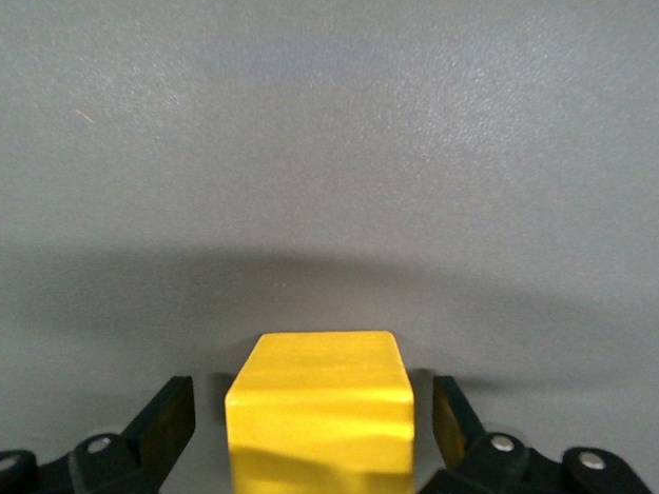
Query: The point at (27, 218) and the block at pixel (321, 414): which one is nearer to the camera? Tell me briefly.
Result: Going with the block at pixel (321, 414).
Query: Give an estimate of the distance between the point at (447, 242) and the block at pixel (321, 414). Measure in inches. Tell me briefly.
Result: roughly 3.1 inches
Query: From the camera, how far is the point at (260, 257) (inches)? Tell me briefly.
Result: It's about 6.0 inches away.
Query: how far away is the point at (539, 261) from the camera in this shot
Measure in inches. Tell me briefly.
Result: That's 6.0 inches.
